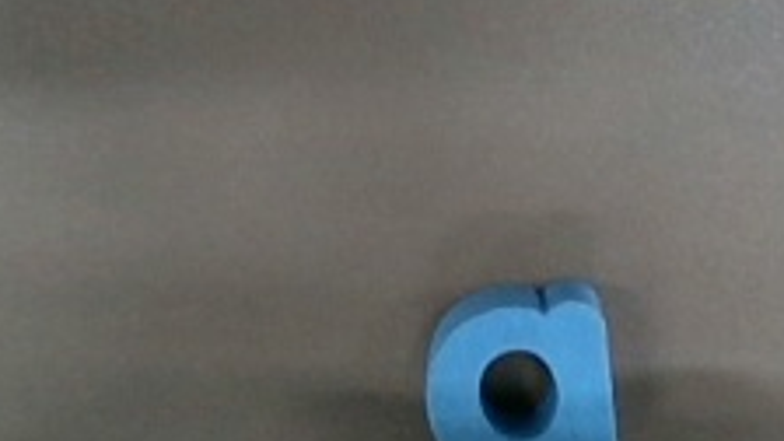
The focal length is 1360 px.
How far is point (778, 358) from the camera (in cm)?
17.9
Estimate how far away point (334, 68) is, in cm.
17.2
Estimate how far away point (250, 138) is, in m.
0.17
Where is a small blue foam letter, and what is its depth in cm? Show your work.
Position in the image: (516, 362)
Edges: (433, 427), (614, 410)
Apparent size = sqrt((614 - 433)^2 + (427 - 410)^2) = 182 px
True size ≈ 2.3 cm
Depth = focal length * true size / apparent size = 1360 * 2.3 / 182 = 17.2 cm
